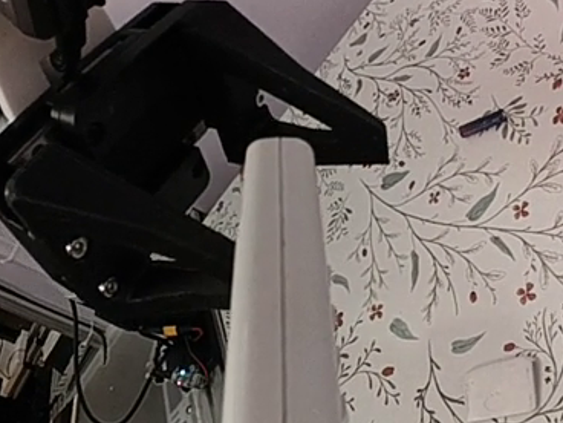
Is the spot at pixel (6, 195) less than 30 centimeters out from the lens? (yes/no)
Yes

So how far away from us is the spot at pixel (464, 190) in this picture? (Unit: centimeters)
Close to 39 centimeters.

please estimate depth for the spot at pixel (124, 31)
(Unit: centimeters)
About 17 centimeters from the camera.

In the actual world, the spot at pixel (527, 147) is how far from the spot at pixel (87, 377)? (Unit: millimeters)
roughly 819 millimeters

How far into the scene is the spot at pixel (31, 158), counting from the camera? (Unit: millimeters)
Around 134 millimeters.

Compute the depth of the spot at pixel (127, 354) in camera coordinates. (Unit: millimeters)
Maybe 769 millimeters.

